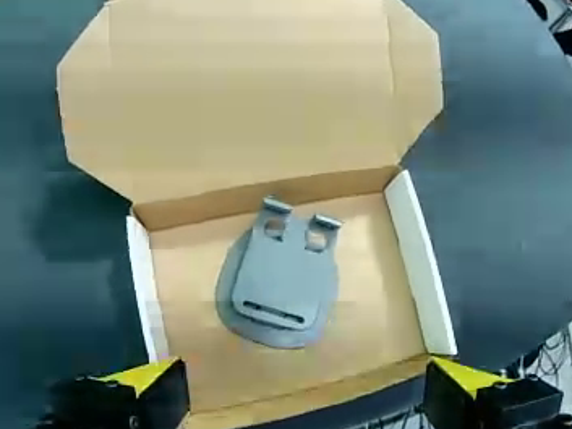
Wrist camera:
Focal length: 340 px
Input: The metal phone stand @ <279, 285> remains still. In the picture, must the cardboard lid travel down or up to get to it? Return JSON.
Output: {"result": "down"}
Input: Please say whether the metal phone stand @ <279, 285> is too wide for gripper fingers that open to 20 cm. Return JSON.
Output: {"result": false}
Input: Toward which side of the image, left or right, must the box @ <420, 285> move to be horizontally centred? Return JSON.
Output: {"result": "left"}
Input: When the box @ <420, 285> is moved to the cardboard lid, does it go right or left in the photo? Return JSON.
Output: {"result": "left"}
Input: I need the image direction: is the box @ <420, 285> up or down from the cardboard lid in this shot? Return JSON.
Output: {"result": "down"}
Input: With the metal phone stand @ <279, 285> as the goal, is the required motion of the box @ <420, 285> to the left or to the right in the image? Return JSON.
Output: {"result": "left"}
